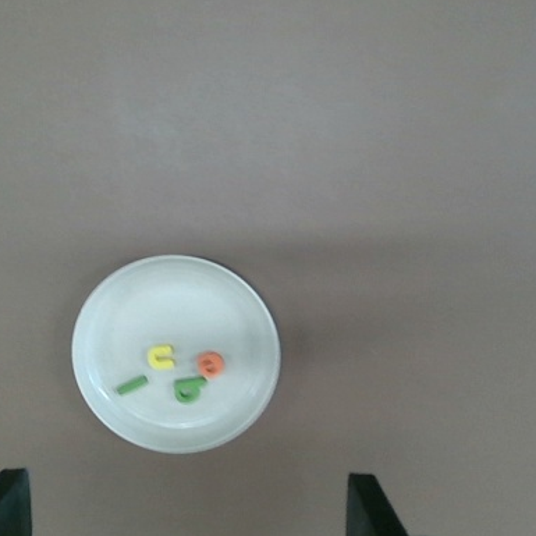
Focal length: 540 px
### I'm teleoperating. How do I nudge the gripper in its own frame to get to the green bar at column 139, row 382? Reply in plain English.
Measured from the fingertips in the gripper frame, the green bar at column 139, row 382 lies 7.5 centimeters left, 7.8 centimeters down and 37.0 centimeters forward.

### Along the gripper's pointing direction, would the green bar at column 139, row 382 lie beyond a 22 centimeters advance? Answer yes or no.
yes

